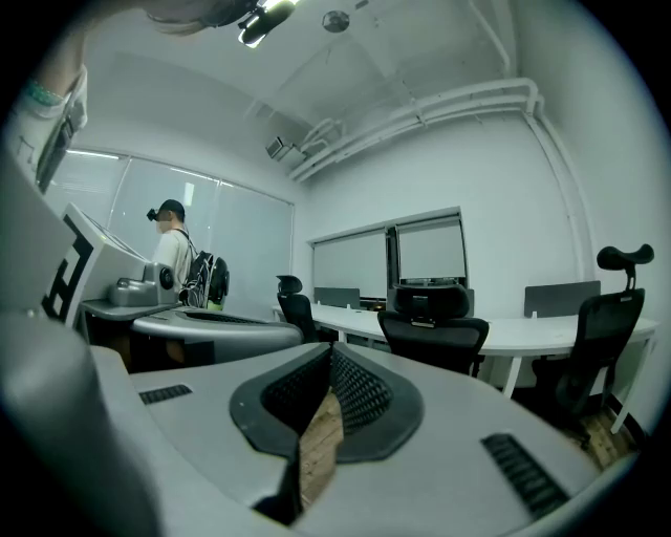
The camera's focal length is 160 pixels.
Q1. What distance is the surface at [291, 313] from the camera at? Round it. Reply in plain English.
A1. Looks like 5 feet.

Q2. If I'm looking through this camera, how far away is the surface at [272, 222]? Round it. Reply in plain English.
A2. Roughly 7 feet.

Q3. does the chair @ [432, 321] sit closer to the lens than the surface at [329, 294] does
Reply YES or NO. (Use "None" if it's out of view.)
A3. YES

